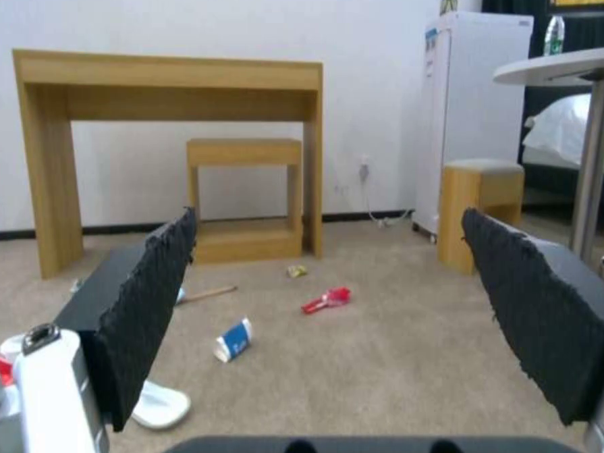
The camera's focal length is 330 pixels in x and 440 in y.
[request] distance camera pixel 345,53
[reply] Depth: 231.8 centimetres.
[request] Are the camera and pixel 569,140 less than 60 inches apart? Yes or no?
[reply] no
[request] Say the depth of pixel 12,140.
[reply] It's 195.4 centimetres away.
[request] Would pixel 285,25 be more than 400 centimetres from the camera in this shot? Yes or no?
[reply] no
